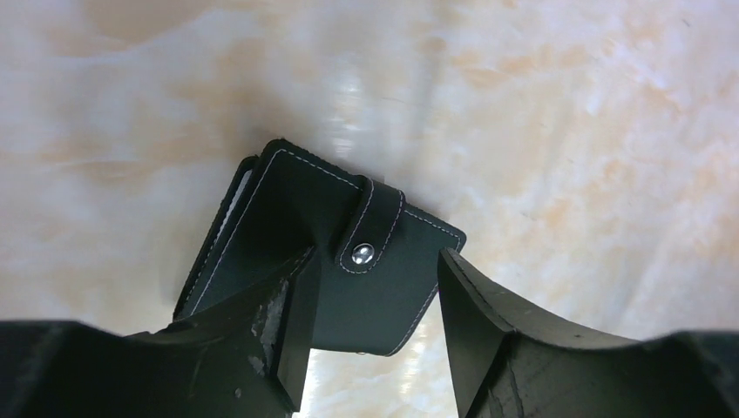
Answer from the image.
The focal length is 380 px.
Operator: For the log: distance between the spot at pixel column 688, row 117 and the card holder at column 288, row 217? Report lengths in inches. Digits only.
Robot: 11.0
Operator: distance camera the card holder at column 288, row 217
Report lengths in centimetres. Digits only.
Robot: 13.9
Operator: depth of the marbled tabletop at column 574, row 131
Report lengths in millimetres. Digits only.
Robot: 209
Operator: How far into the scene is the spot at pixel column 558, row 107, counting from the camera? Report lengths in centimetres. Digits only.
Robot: 19.6
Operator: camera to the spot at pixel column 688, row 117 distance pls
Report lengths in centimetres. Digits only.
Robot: 25.4
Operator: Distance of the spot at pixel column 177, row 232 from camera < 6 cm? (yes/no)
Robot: no
